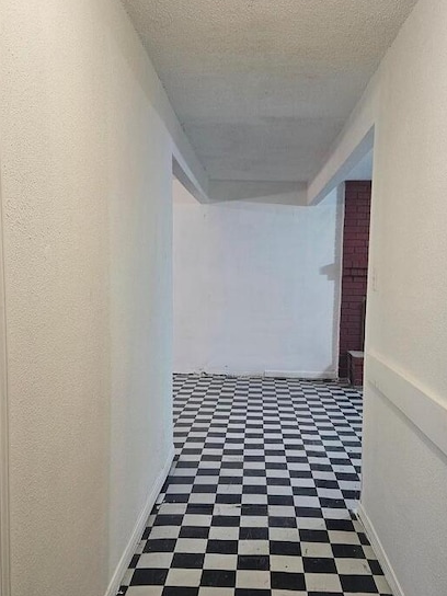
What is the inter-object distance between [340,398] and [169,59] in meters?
4.21

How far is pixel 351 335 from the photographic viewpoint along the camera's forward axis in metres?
6.91

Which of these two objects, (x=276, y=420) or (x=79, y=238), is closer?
(x=79, y=238)

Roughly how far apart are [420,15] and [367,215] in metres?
4.81

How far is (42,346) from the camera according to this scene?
57.3 inches

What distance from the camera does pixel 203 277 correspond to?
23.3 ft

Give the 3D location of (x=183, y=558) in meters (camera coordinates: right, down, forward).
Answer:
(-0.20, 1.28, 2.51)

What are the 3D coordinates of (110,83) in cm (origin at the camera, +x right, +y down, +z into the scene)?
(-43, -81, 213)

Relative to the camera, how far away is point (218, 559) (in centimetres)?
250

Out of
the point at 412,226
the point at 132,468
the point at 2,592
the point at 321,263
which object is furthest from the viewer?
the point at 321,263

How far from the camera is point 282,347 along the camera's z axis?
7064mm

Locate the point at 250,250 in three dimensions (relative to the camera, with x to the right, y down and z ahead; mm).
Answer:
(357, -605, 7022)

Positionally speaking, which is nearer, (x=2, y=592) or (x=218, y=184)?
(x=2, y=592)

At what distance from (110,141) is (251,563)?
199 cm

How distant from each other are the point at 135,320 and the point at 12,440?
54.2 inches

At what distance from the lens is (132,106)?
8.20 feet

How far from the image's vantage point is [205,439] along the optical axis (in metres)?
4.38

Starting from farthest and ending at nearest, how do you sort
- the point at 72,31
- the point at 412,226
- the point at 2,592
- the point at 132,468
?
1. the point at 132,468
2. the point at 412,226
3. the point at 72,31
4. the point at 2,592

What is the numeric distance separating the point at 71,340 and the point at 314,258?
5.55m

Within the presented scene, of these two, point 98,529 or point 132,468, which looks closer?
point 98,529

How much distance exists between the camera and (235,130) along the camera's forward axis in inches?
171

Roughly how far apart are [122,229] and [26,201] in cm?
96

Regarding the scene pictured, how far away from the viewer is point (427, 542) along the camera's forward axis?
1.77 meters
